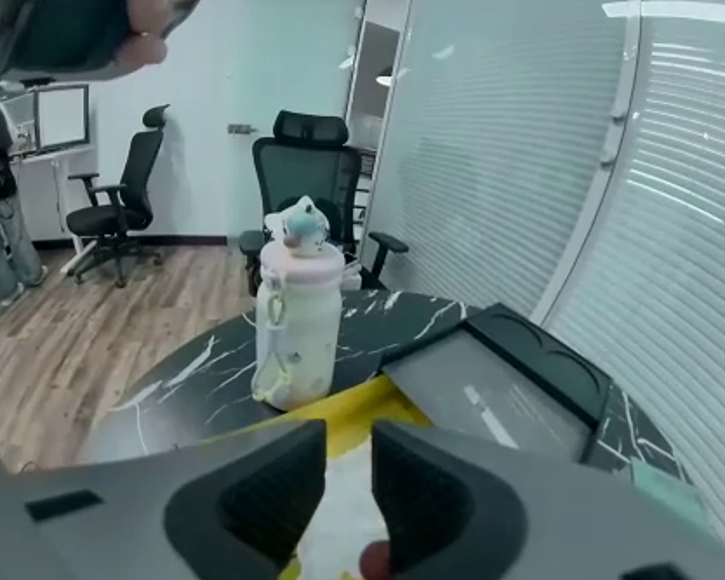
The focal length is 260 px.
In this picture, how far from the camera is the point at [237, 73], in m? Format: JSON
Answer: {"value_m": 1.5}
Can you tell if the point at [212, 160] is more than 2.8 metres away from the camera? Format: JSON
Answer: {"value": false}
How long would a straight line from the point at [299, 73] to the point at [348, 99] be, in m? Format: JSON
Answer: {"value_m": 0.4}
